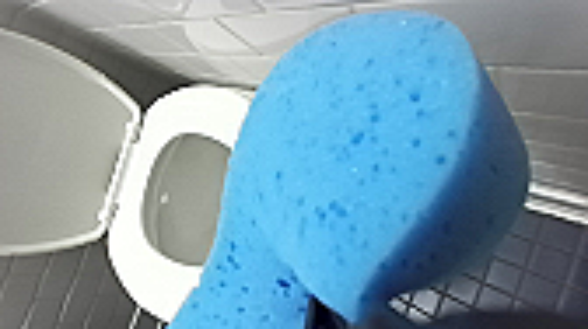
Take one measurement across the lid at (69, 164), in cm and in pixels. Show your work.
Real size ≈ 35.0 cm
Opposite edges: (69, 246), (70, 57)
Size in pixels = √((70 - 69)² + (246 - 57)²) = 189 px
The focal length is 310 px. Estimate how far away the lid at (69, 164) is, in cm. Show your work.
Distance = focal length · real size / size in pixels = 310 · 35.0 / 189 = 57.4 cm
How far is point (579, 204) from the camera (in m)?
0.470
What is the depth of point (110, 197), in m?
0.601
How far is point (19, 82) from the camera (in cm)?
53.0
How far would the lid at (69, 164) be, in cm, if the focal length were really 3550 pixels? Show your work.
Distance = focal length · real size / size in pixels = 3550 · 35.0 / 189 = 657.4 cm
